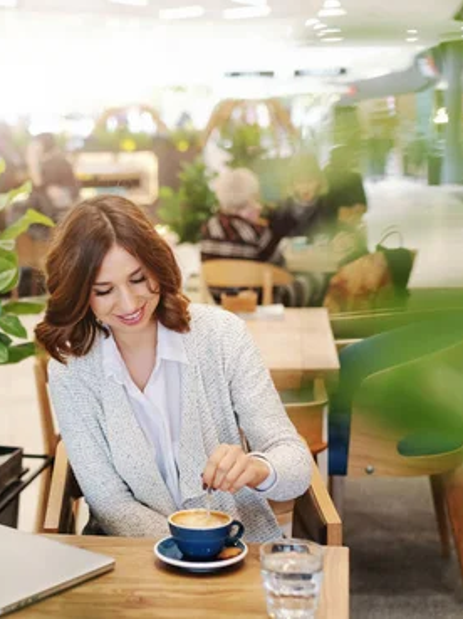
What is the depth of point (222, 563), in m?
1.656
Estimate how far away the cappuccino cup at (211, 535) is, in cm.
166.2
